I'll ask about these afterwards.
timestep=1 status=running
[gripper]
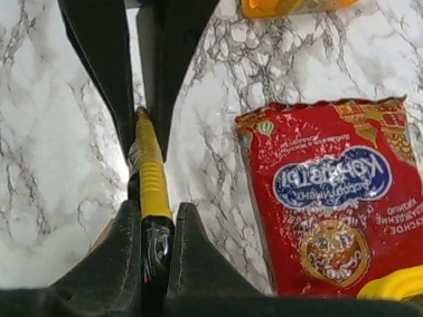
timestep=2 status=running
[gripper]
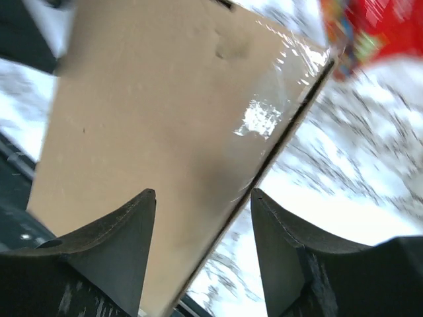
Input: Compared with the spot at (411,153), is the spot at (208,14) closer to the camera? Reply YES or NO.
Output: YES
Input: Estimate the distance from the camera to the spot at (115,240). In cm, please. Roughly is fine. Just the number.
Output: 9
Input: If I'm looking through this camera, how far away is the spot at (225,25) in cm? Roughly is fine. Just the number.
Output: 12
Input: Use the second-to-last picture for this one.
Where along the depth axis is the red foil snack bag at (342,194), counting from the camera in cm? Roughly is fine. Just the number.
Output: 47
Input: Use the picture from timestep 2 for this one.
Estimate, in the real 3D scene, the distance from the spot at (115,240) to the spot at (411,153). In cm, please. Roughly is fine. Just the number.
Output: 28
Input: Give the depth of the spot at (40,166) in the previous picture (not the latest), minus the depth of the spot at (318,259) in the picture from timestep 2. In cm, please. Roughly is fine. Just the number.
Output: 40
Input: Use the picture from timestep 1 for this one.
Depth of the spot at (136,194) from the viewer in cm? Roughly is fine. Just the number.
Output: 15
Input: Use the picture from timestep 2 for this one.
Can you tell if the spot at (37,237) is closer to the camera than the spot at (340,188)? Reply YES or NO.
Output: NO
